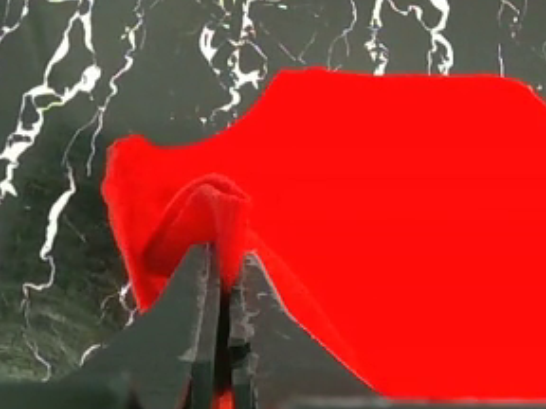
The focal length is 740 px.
point 436,46 depth (from camera) (meters): 0.564
point 99,52 z distance from camera (meters): 0.515
point 194,247 observed depth (meters): 0.143
d(point 436,46, point 194,247) (meters): 0.462
camera range to point 16,194 (meters): 0.484
point-to-point distance point 16,194–point 99,52 (meters): 0.116
point 264,27–point 285,214 distance (meters): 0.147
camera-to-point 285,214 distance (meters): 0.494
